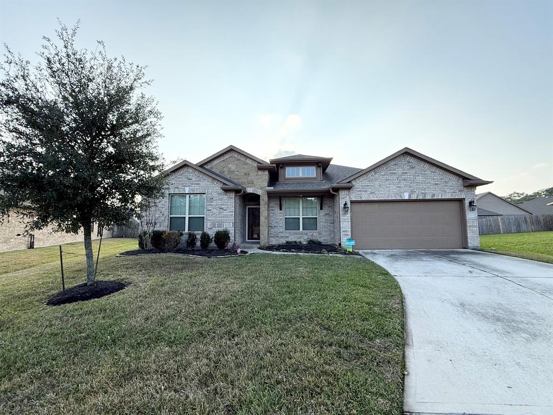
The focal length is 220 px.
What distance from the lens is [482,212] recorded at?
950 inches

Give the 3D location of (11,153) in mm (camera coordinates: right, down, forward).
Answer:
(-5013, -1027, 4172)

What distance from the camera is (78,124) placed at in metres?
4.67

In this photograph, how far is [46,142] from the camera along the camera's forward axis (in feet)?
14.3

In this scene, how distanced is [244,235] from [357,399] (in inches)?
454

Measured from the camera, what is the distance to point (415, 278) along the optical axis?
5.46 metres

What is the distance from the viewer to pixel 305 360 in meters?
2.27

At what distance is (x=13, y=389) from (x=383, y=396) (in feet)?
10.7

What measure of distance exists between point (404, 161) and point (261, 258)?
8345 millimetres

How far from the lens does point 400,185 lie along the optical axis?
10.6 meters

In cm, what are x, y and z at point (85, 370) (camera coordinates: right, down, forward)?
(-192, 163, 221)

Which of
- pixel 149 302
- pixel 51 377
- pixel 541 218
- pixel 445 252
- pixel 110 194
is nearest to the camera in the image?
pixel 51 377

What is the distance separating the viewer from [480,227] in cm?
1941

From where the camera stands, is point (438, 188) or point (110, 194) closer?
point (110, 194)

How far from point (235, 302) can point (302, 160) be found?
1019cm

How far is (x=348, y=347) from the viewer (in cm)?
253

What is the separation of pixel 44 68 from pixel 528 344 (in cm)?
936

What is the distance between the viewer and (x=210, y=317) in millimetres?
3289

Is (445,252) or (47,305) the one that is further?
(445,252)

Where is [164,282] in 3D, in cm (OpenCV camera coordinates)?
(-263, 178, 520)

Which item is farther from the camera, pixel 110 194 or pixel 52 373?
pixel 110 194

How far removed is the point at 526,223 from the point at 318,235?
21.1m

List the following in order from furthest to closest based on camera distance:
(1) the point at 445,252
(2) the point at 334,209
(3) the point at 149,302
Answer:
1. (2) the point at 334,209
2. (1) the point at 445,252
3. (3) the point at 149,302
